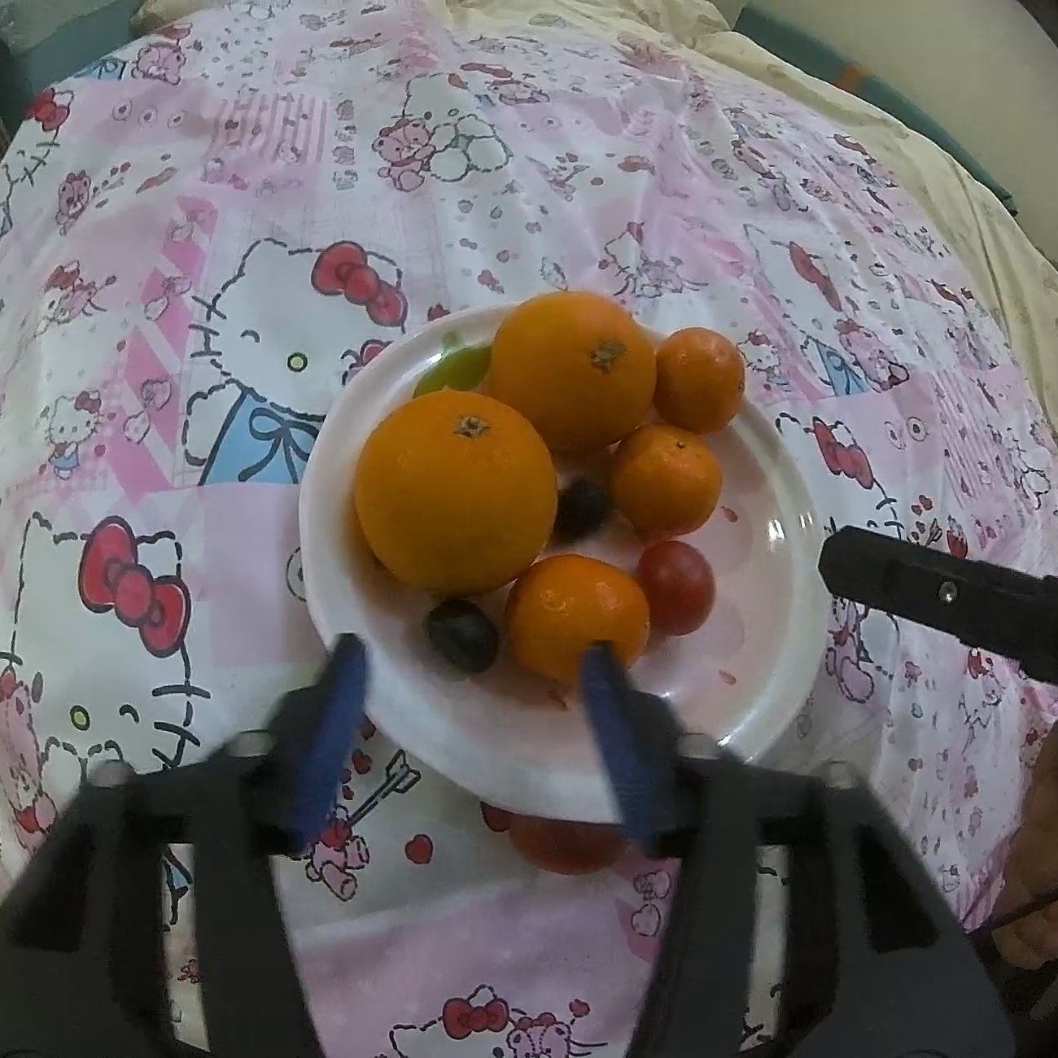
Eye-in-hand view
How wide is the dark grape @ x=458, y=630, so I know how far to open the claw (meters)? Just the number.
0.025

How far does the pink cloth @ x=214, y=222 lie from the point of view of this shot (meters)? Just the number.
0.195

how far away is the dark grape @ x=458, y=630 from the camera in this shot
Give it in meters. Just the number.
0.145

